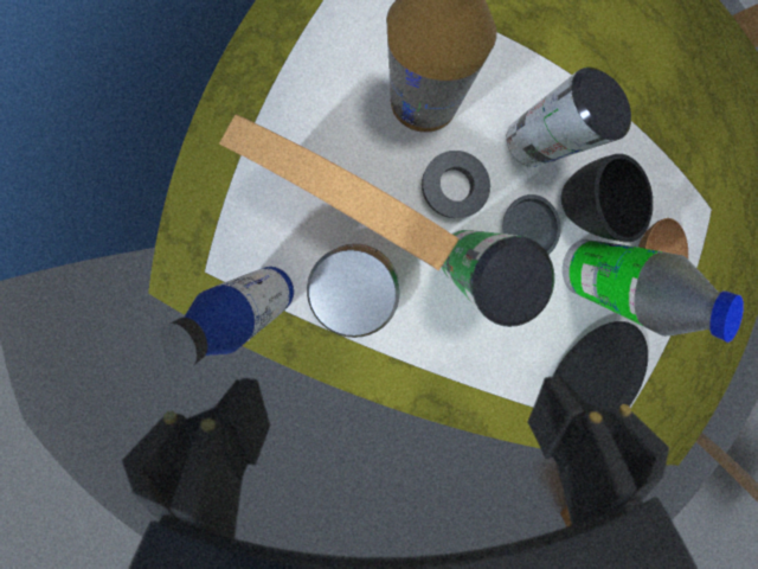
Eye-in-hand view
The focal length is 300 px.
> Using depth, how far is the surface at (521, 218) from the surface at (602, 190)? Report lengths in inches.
4.2
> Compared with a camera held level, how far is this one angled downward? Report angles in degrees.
78
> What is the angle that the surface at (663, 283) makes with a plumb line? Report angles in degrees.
25
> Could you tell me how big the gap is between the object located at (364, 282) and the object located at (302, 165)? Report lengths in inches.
0.8
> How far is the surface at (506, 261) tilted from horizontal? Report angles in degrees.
0
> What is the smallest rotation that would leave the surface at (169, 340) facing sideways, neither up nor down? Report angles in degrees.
90
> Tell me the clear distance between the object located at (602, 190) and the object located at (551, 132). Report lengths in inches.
0.8
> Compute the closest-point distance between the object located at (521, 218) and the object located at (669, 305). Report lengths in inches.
0.8
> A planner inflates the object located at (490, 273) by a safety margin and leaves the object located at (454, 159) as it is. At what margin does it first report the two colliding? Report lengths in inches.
0.5
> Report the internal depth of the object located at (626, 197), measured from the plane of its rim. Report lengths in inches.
2.9
